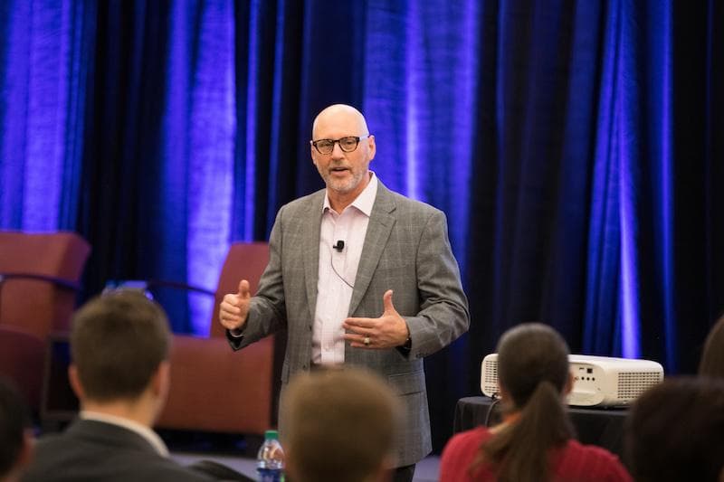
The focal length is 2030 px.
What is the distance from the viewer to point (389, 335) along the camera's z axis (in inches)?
201

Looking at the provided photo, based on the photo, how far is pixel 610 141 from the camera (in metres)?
9.70

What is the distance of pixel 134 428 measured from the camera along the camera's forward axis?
2836 mm

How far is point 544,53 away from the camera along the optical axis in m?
9.77

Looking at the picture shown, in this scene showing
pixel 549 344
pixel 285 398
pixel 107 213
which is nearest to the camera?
pixel 549 344

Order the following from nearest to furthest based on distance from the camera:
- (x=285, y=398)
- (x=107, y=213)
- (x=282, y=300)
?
1. (x=285, y=398)
2. (x=282, y=300)
3. (x=107, y=213)

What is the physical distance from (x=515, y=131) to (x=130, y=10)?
3261mm

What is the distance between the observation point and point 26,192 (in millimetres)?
12602

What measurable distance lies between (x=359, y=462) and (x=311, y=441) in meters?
0.06

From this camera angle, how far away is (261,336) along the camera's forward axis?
5781mm

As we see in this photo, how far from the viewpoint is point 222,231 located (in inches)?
476

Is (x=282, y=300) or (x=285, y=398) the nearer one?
(x=285, y=398)

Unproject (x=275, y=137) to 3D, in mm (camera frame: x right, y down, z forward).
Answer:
(-483, -577, 11367)

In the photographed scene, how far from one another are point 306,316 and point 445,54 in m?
5.37

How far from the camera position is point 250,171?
11883mm

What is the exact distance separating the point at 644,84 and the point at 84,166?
4.19 meters

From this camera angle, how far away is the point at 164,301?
12195mm

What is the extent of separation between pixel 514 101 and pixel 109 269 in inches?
128

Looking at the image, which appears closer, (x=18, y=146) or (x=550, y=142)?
(x=550, y=142)

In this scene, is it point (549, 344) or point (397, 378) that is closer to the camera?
point (549, 344)

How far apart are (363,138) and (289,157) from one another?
17.2 ft

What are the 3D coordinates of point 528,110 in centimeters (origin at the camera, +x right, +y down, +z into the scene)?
(80, -63, 984)

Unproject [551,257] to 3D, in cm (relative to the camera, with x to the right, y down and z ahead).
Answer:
(90, 8, 963)
